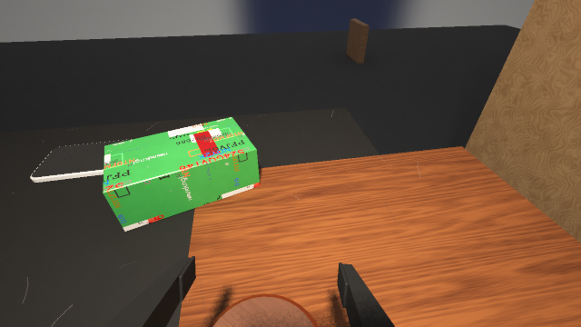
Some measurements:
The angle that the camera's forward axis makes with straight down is 53 degrees.
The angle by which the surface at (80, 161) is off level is 0 degrees.
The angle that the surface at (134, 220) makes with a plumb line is 0 degrees.
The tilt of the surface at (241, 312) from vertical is 90 degrees.
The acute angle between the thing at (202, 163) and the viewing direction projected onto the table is 62 degrees.
